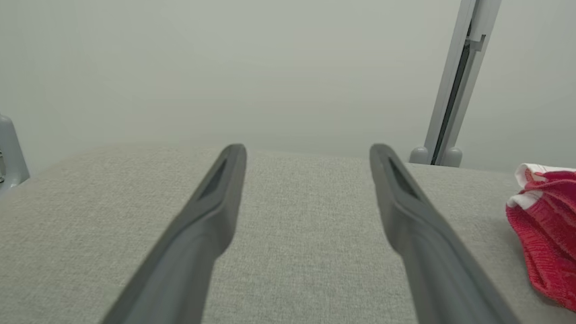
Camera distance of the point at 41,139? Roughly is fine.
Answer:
about 36 inches
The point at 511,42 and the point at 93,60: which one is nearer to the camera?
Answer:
the point at 511,42
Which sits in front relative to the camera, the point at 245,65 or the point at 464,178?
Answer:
the point at 464,178
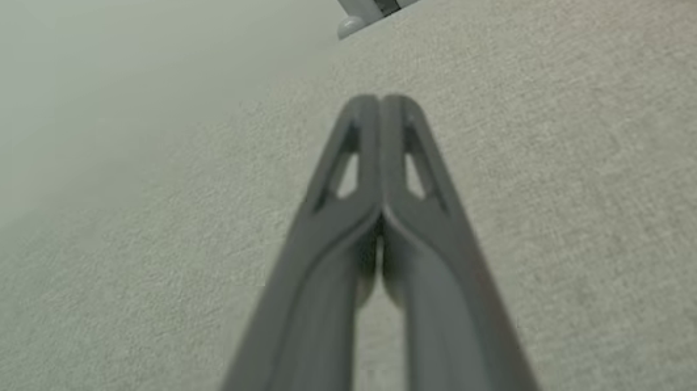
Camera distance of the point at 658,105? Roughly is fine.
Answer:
about 9 inches
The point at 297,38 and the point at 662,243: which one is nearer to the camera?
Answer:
the point at 662,243
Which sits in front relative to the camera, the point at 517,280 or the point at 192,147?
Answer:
the point at 517,280
